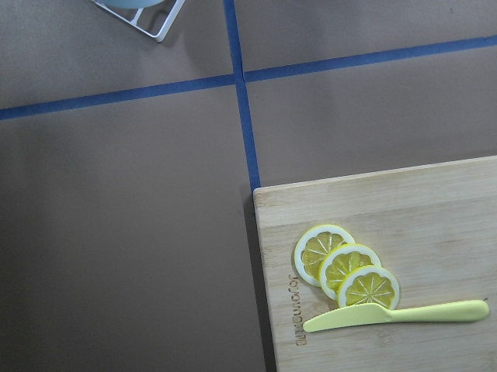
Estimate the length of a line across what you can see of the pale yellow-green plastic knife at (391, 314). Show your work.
Physical size ≈ 16.8 cm
Edge pixels: (312, 319), (488, 308)
Apparent size = sqrt((488 - 312)^2 + (319 - 308)^2) = 176 px
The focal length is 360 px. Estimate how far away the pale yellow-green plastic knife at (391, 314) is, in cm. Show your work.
Depth = focal length * physical size / apparent size = 360 * 16.8 / 176 = 34.4 cm
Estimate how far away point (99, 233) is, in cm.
35.8
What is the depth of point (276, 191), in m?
0.34
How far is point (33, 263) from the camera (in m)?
0.36
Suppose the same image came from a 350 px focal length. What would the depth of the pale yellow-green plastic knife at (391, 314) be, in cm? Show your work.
Depth = focal length * physical size / apparent size = 350 * 16.8 / 176 = 33.4 cm
